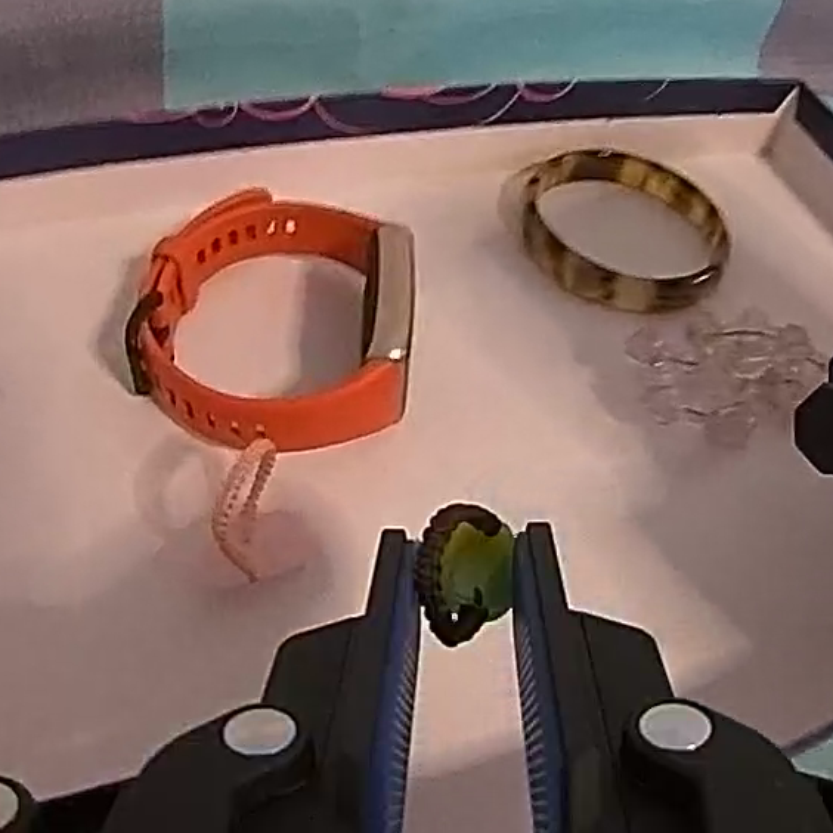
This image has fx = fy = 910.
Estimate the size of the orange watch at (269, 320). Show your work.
True span ≈ 5.9 cm
Edges: (134, 306), (410, 335)
Apparent span = √((410 − 134)² + (335 − 306)²) = 278 px
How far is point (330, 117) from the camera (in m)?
0.23
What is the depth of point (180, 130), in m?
0.22
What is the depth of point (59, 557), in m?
0.16
